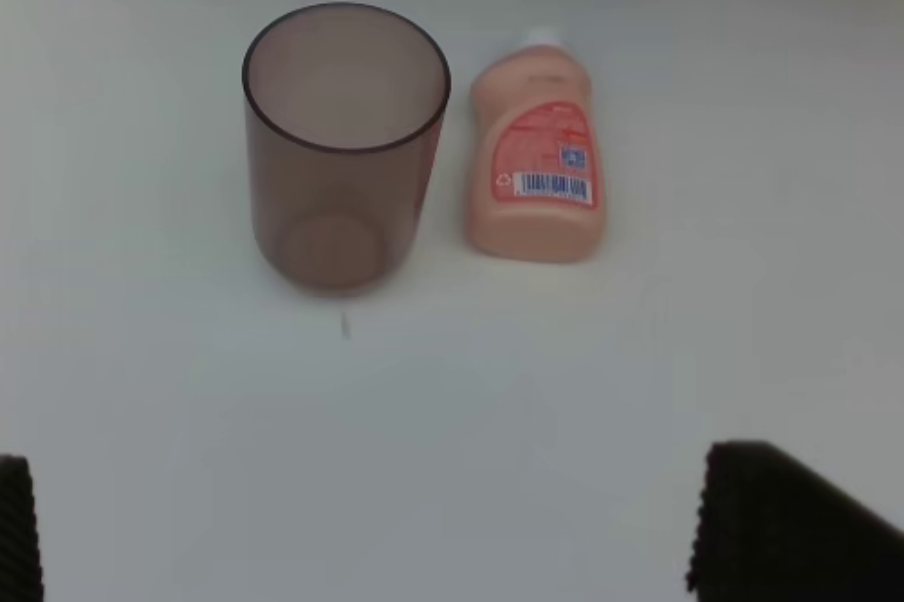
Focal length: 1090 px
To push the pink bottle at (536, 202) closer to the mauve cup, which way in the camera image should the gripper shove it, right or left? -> Left
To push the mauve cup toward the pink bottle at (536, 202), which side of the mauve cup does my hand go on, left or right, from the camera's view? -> Left
